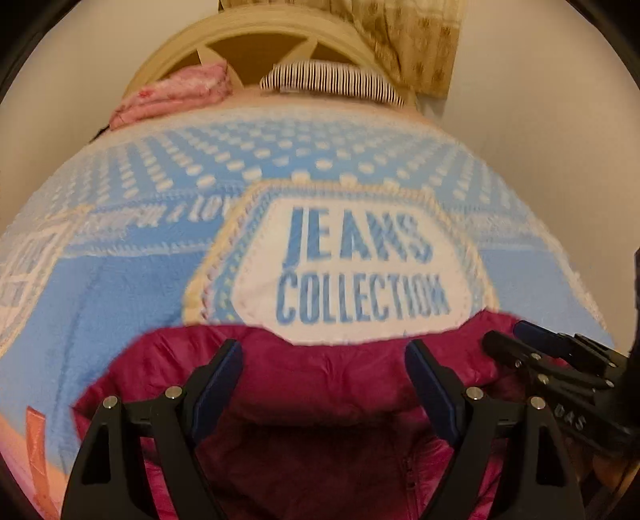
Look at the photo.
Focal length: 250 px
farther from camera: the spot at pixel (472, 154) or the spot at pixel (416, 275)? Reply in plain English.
The spot at pixel (472, 154) sits farther back.
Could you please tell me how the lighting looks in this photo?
The scene is lit by soft, fairly even indoor light.
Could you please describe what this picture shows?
A robot's black grippers are at a magenta padded garment lying on a bed with a blue and white patterned cover, with a striped pillow and a folded pink cloth near the headboard.
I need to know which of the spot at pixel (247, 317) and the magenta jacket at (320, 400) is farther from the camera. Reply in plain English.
the spot at pixel (247, 317)
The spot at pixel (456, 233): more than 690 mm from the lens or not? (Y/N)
N
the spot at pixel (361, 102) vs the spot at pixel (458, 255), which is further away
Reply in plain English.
My answer is the spot at pixel (361, 102).
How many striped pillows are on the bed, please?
One
